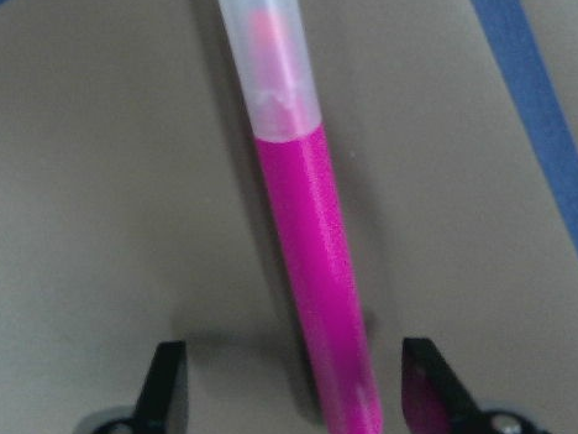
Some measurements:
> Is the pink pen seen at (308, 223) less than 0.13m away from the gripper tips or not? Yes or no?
yes
